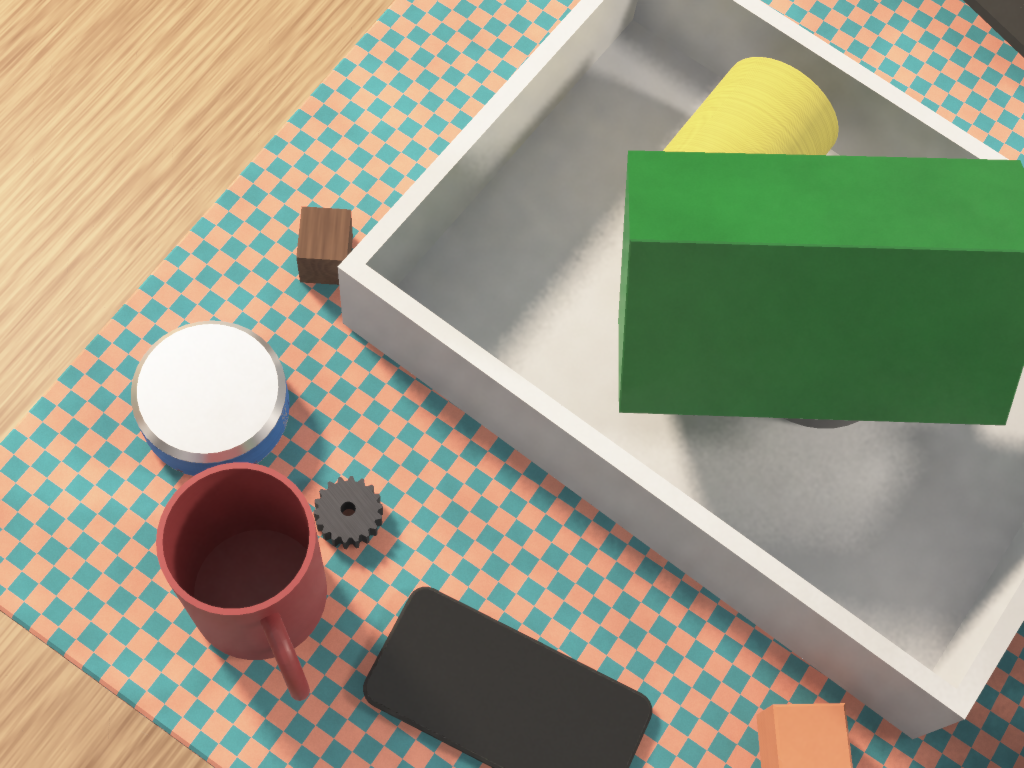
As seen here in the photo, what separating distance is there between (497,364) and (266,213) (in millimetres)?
201

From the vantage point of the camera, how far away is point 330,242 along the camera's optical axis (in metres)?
0.804

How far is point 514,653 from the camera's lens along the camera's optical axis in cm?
74.8

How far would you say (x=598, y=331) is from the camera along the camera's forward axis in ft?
2.718

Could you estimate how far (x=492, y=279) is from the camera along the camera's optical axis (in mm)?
836

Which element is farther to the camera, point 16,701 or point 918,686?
point 16,701

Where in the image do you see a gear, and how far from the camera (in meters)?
(343, 501), 0.765 meters

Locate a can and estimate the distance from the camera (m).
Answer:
(210, 397), 0.760 m

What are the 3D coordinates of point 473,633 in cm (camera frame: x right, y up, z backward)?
(-2.1, -13.6, -75.0)

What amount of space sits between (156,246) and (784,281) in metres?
1.047

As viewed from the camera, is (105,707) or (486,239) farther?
(105,707)

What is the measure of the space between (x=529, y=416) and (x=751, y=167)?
17.5 cm

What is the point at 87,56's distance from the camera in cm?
164.7

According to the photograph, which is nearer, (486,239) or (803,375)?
(803,375)

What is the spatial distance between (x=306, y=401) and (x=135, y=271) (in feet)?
2.682

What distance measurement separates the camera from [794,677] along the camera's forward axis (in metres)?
0.763

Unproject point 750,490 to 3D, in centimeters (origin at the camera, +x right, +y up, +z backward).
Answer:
(13.8, -6.2, -79.8)

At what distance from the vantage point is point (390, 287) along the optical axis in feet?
2.459

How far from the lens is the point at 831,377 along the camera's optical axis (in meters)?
0.704
